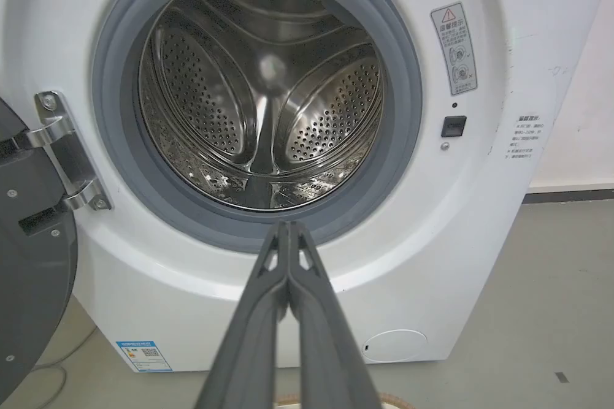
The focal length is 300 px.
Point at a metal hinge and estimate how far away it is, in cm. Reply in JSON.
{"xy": [56, 133], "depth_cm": 29.5}
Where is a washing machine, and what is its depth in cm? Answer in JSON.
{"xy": [132, 127], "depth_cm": 34.6}
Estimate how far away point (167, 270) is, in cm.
43.2
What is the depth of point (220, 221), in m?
0.430
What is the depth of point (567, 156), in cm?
88.6
